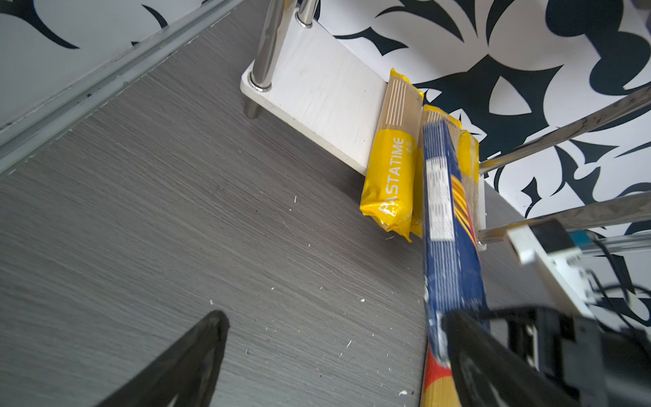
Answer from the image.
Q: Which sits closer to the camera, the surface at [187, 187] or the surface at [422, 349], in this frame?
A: The surface at [187, 187]
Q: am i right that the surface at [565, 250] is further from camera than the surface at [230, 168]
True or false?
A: False
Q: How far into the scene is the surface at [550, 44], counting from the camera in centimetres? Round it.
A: 42 centimetres
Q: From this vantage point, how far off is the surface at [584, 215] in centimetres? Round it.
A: 31 centimetres
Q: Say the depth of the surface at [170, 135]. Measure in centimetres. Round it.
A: 29 centimetres
